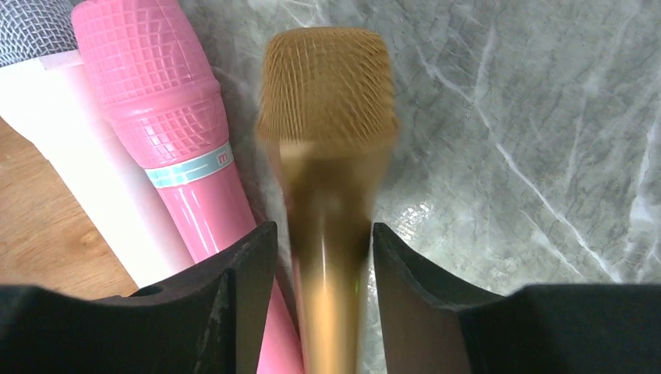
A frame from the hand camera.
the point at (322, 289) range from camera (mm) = 133
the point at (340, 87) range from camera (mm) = 109
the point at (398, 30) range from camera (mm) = 138
